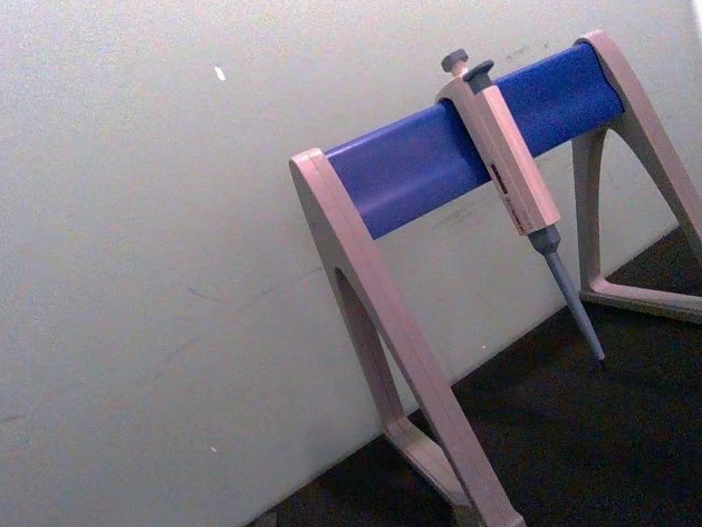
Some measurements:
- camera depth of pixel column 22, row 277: 35.1 cm
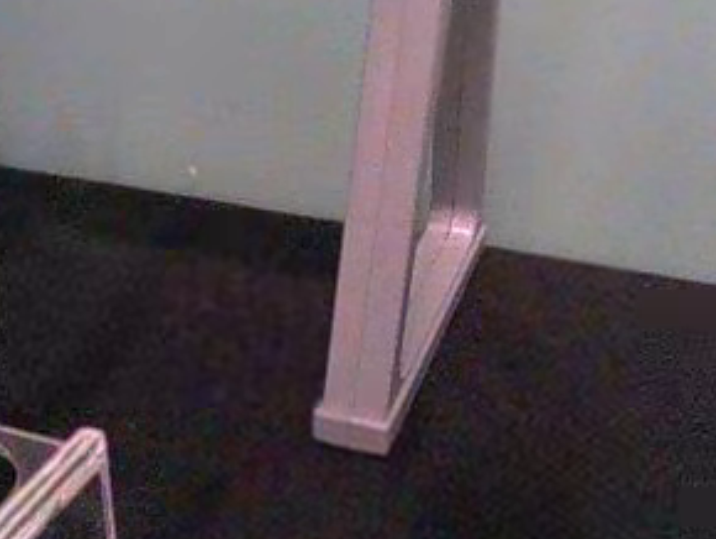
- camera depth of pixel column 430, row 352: 35.1 cm
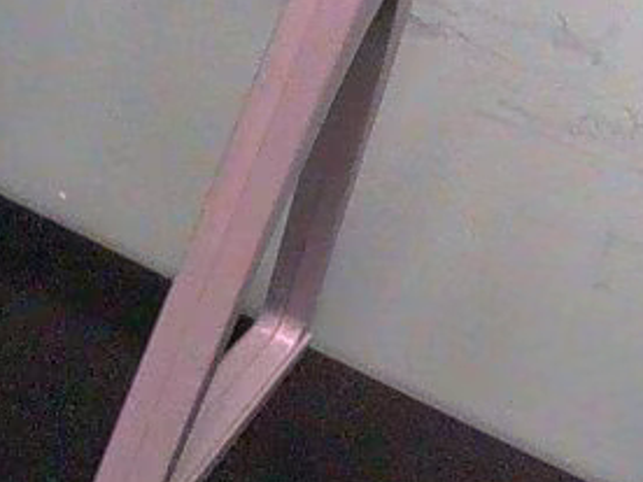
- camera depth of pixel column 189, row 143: 44.3 cm
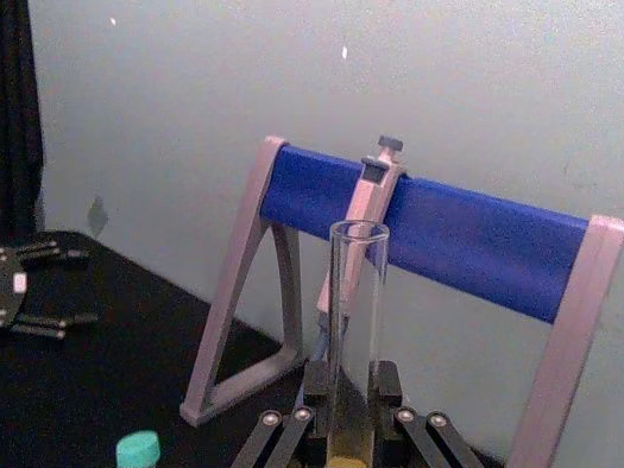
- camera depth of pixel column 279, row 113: 55.8 cm
